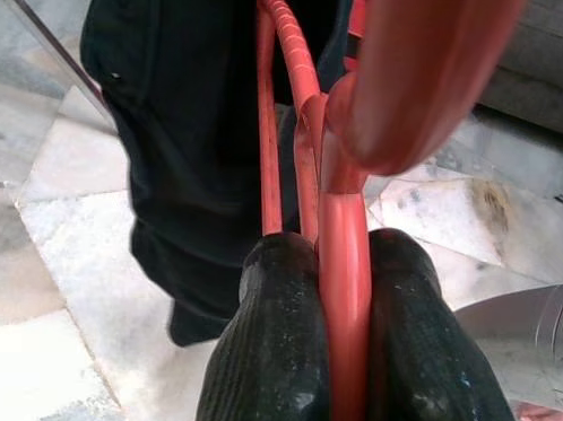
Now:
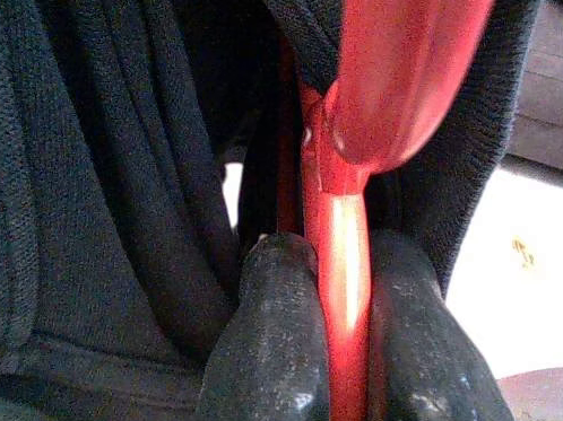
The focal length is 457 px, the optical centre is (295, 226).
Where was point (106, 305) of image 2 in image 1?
moved
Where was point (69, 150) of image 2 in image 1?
moved
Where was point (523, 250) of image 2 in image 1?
[495, 202]
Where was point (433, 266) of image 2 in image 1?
on the gripper
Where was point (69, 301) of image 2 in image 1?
moved
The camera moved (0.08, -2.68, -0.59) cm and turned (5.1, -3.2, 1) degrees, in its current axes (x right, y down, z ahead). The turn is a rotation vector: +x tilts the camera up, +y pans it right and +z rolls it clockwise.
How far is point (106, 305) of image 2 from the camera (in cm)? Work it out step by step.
Match in image 1: it moved, so can't triangulate
Estimated depth ~ 10.0 cm
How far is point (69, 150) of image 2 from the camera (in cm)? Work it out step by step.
Match in image 1: it moved, so can't triangulate
Estimated depth ~ 8.9 cm
